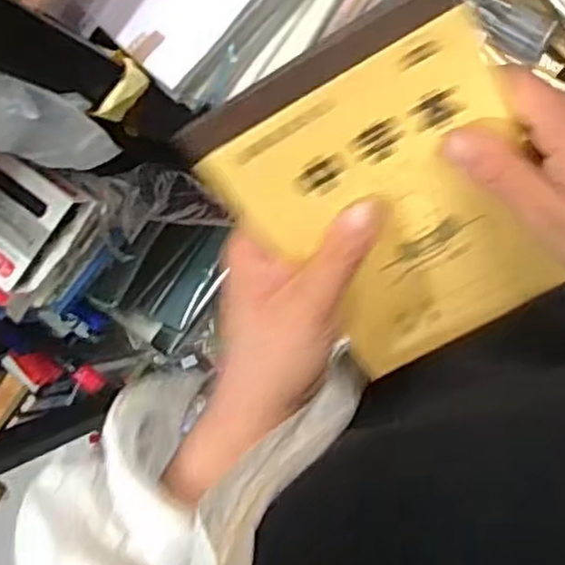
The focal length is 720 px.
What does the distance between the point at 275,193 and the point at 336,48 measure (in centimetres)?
7.2

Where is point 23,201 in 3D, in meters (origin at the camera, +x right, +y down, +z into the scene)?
(-0.149, -0.050, 0.448)

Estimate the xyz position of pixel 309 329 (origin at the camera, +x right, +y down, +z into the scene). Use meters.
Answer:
(0.014, 0.020, 0.334)

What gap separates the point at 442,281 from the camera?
14.62 inches

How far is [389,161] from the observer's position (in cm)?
32.3

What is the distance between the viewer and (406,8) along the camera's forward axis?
0.275m

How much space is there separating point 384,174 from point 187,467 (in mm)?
173

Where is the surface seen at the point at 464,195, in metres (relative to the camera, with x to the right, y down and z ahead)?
(0.090, -0.043, 0.338)

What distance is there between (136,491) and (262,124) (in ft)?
0.622

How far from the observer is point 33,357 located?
2.168 ft

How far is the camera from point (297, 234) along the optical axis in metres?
0.340

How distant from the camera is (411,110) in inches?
12.11

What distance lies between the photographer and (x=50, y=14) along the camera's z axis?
0.365 metres

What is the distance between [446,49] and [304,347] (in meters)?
0.149

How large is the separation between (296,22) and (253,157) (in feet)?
0.600

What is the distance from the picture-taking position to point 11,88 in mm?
332

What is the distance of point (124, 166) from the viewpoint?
1.501 feet

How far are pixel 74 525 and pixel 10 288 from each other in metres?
0.152
